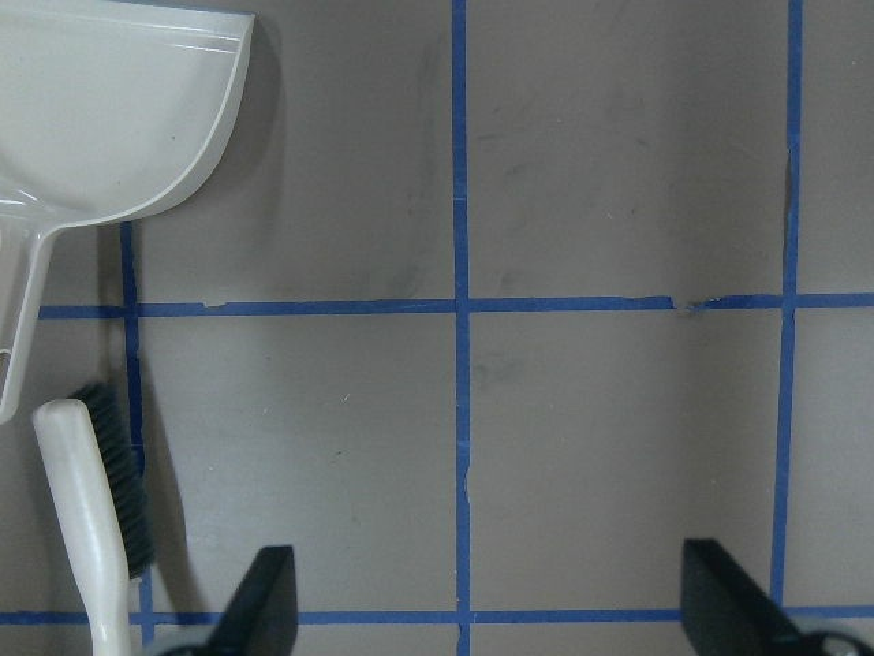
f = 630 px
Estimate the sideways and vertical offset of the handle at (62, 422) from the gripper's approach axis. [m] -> It's 0.262 meters to the left and 0.029 meters down.
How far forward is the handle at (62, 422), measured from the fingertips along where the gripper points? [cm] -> I'd say 24.9 centimeters.
